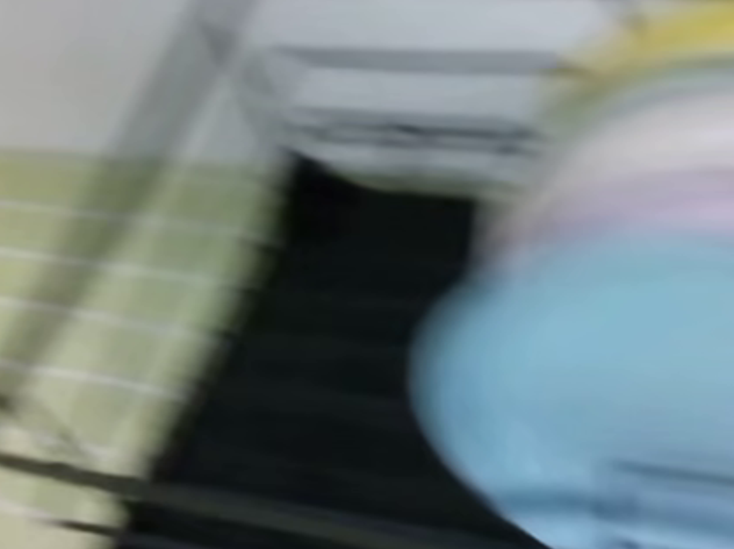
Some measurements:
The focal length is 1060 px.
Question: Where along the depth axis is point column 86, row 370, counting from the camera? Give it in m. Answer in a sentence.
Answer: The depth at point column 86, row 370 is 0.525 metres.

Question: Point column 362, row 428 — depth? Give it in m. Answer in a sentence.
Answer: The range from the camera to point column 362, row 428 is 0.481 metres.

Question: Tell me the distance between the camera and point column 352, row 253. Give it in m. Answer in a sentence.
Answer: The depth at point column 352, row 253 is 0.546 metres.

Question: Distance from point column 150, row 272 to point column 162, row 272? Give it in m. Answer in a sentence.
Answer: The actual distance between point column 162, row 272 and point column 150, row 272 is close to 0.007 metres.

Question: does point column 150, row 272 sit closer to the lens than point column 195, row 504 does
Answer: nope

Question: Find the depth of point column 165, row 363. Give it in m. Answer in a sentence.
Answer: As far as I can tell, point column 165, row 363 is 0.522 metres from the camera.

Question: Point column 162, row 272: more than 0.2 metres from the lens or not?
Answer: yep

